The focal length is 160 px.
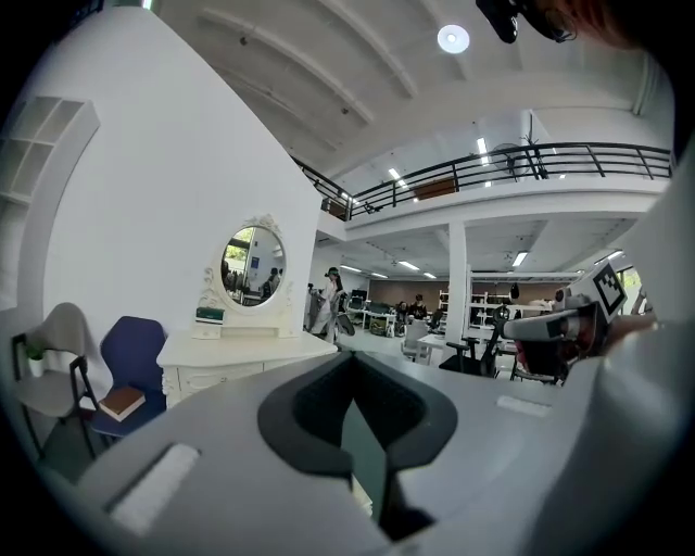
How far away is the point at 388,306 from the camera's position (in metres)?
5.655

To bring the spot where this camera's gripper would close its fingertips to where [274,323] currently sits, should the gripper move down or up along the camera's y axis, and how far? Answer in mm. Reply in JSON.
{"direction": "down", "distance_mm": 280}

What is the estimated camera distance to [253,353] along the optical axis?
2.329 feet

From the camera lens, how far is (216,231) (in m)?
0.831

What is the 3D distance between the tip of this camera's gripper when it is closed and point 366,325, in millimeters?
6490

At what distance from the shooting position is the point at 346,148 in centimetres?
436.3

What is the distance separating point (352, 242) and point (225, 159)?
122.83 inches

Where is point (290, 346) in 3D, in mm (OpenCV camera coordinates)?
(-354, 418, 906)

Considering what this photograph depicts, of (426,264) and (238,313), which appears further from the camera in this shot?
(426,264)

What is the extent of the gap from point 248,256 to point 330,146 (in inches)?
215.71

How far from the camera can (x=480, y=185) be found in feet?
7.623

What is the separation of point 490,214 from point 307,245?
7.903ft

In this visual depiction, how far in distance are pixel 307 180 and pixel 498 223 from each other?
2.529 metres

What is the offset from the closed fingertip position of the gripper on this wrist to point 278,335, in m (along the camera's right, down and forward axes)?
(-0.492, 0.340, 0.920)

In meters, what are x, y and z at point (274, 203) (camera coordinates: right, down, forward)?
(-0.564, -0.551, 1.103)

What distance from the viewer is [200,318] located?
2.290 feet

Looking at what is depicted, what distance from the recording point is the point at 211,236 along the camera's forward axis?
2.659 ft

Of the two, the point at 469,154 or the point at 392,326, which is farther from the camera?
the point at 392,326

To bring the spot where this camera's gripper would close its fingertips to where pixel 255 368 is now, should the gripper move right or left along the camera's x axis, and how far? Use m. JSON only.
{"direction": "left", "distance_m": 0.454}

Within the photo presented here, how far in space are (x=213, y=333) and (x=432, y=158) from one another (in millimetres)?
6120

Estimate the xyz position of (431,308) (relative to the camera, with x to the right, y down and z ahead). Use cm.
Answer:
(275.3, 107.2, 514.1)

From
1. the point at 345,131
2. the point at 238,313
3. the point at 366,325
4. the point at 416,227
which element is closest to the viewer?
the point at 238,313

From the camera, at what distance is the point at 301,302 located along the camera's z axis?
4.260ft

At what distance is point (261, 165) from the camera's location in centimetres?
100.8

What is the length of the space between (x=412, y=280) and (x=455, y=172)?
3880mm

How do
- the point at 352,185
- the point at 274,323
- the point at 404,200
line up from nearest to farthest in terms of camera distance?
1. the point at 274,323
2. the point at 404,200
3. the point at 352,185
